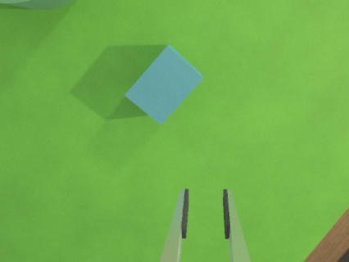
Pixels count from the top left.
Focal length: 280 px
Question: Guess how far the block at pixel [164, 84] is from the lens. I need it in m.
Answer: Somewhere near 0.228 m.

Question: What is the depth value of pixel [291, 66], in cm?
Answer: Looks like 25.2 cm.

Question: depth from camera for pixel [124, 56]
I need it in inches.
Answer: Its depth is about 10.0 in.

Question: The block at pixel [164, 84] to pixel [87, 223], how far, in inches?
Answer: About 7.0 in, straight-line.

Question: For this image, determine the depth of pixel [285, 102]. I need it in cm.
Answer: Approximately 26.4 cm.

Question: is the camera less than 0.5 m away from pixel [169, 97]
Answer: yes

